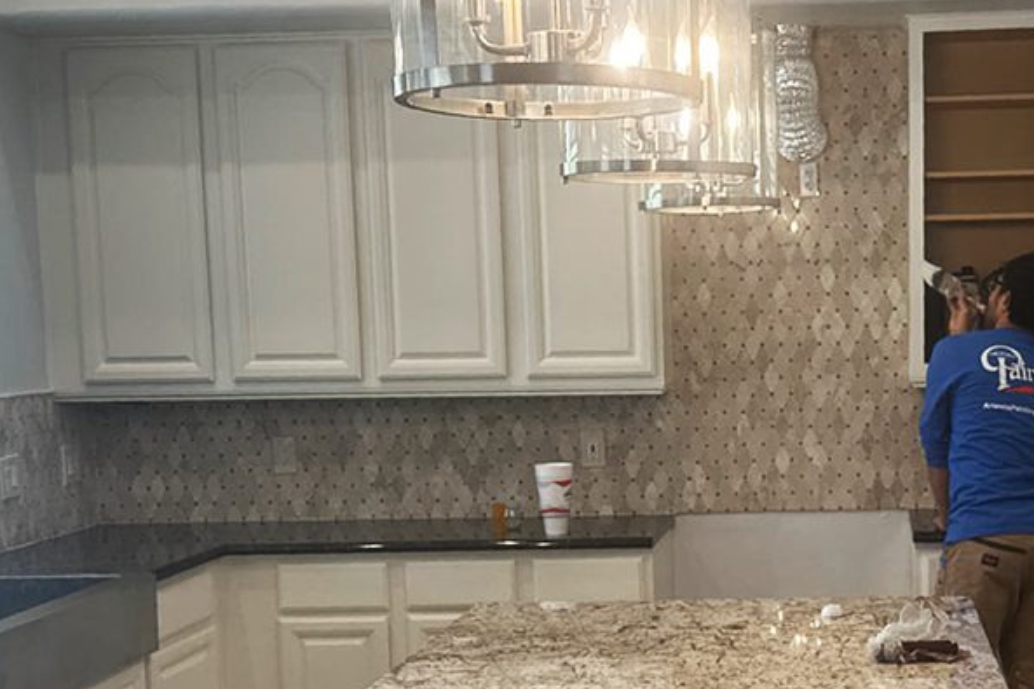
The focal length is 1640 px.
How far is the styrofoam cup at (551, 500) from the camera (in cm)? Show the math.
Edges: (553, 461), (553, 540)
Actual span ≈ 23.1 cm
Span in pixels = 540 − 461 = 79 px
Depth = focal length × actual span / span in pixels = 1640 × 23.1 / 79 = 479.5 cm
